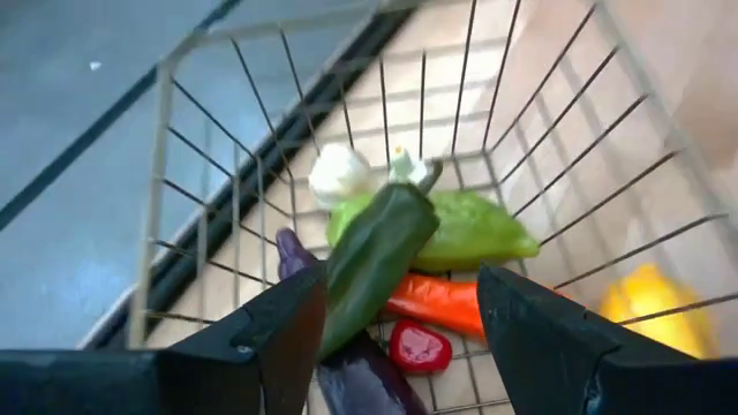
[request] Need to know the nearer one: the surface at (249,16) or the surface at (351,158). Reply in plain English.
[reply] Of the surface at (249,16) and the surface at (351,158), nearest the camera position is the surface at (351,158).
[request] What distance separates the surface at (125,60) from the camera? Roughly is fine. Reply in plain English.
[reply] From the lens, the surface at (125,60) is about 1.4 m away.
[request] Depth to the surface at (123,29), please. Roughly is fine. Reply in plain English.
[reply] The distance between the lens and the surface at (123,29) is 1.5 m.
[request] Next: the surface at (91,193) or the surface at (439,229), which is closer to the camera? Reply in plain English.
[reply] Of the surface at (91,193) and the surface at (439,229), the camera is closer to the surface at (439,229).
